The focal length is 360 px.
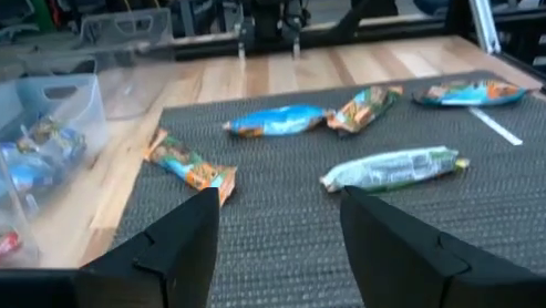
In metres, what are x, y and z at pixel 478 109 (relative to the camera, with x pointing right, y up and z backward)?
(0.251, 0.055, -0.452)

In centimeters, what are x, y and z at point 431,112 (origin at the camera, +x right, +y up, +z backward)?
(19.5, 5.2, -45.4)

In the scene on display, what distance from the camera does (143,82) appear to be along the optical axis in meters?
0.528

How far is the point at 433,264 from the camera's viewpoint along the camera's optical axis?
2.52 inches

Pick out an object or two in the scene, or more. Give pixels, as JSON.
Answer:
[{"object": "clear bins", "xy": [3, 150]}]

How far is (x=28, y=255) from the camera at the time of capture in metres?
0.281

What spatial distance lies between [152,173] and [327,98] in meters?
0.263

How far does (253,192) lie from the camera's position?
13.53 inches

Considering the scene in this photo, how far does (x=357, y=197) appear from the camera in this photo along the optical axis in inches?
3.81

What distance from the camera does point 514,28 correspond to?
69.7cm

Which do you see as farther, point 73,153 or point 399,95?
point 399,95

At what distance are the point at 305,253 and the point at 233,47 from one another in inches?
21.10

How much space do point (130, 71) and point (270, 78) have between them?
22.3 centimetres

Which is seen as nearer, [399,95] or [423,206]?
[423,206]

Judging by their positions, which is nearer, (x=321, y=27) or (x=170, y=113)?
(x=170, y=113)

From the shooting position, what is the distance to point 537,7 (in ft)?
2.391

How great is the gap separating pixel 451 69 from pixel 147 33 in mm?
540

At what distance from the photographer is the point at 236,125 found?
1.406 ft
